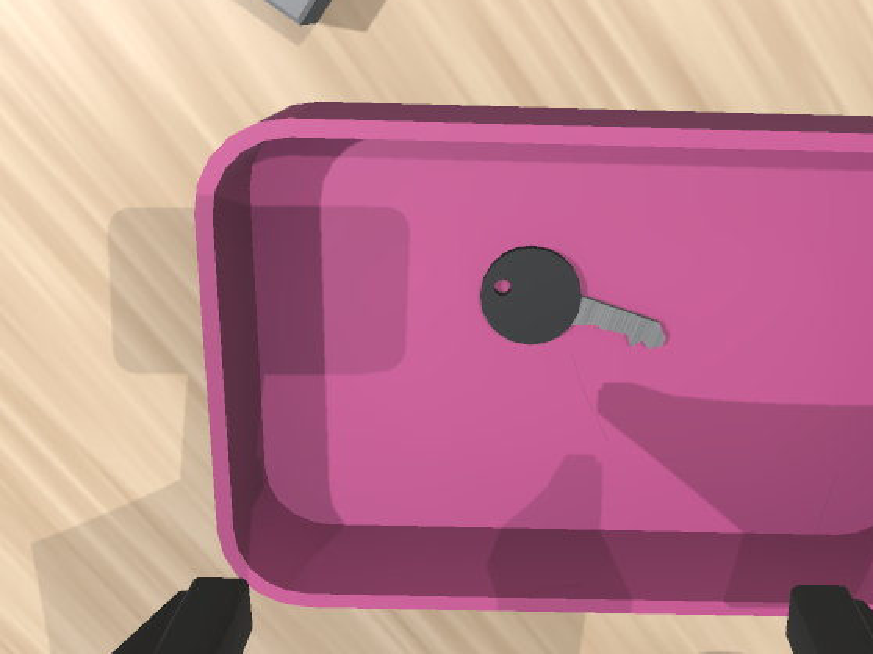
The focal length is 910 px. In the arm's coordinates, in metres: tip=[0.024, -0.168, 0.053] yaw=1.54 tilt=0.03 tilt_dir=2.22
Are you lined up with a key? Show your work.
Key: pixel (553, 301)
Spot straight below the gripper: (507, 331)
Gap right in the image ≈ 0.011 m
Gap up in the image ≈ 0.007 m
Image right, in the arm's axes = (cos(yaw), sin(yaw)) = (cos(1.54), sin(1.54)) = (0.031, 1.000)
Image up, in the arm's axes = (-sin(yaw), cos(yaw)) = (-1.000, 0.031)
Move = gap right · image right + gap up · image up = 0.011 · (0.031, 1.000) + 0.007 · (-1.000, 0.031) = (-0.007, 0.011) m
Target = tip + move = (0.024, -0.168) + (-0.007, 0.011) = (0.017, -0.157) m
Length of the move = √((-0.007)² + 0.011²) = 0.013 m
Lined up (within 0.02 m)? 0.013 < 0.02, so yes
